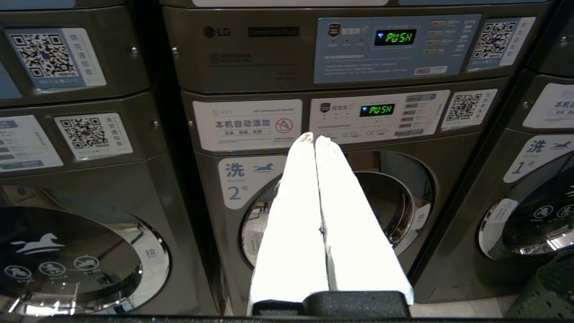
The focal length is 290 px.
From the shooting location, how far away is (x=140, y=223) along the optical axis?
2.202 feet

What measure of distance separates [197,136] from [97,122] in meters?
0.166

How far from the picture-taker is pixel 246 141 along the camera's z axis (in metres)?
0.557

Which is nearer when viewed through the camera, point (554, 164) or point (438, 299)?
point (554, 164)

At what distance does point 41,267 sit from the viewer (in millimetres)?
705

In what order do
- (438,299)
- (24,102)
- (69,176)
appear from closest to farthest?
(24,102), (69,176), (438,299)

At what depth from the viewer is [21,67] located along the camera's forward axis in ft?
1.373

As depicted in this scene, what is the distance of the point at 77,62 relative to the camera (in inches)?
16.89

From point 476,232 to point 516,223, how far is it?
0.124 metres

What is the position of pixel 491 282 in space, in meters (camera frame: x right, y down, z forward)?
(0.796, 0.457, 1.135)

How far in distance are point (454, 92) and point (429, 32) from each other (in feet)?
0.512

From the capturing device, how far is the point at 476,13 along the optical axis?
473mm

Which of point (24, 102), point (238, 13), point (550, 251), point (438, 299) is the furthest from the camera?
point (438, 299)

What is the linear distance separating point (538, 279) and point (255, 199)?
1.015m

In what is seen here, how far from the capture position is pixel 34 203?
0.580 meters

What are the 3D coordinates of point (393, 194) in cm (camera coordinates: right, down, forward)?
(27.4, 7.6, 75.9)

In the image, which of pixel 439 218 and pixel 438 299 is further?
pixel 438 299

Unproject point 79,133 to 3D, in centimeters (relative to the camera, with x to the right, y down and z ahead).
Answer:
(-35.8, -5.4, 50.1)

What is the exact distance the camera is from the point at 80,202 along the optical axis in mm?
598

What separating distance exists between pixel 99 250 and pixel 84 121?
1.229 feet

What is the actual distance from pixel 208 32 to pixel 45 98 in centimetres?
27.5

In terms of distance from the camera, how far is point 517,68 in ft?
2.093

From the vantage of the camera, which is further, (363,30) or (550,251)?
(550,251)
